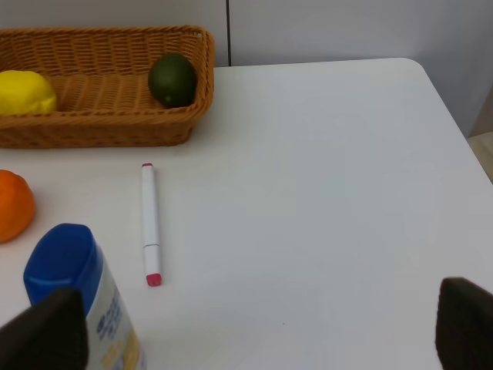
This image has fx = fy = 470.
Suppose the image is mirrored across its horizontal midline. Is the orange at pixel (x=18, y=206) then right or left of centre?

left

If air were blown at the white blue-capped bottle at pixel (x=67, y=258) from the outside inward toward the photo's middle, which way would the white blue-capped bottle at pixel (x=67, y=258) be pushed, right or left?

right

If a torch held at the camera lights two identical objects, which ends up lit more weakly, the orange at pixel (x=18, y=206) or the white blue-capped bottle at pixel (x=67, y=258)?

the orange

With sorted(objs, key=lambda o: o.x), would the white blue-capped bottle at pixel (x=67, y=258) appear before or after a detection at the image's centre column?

before

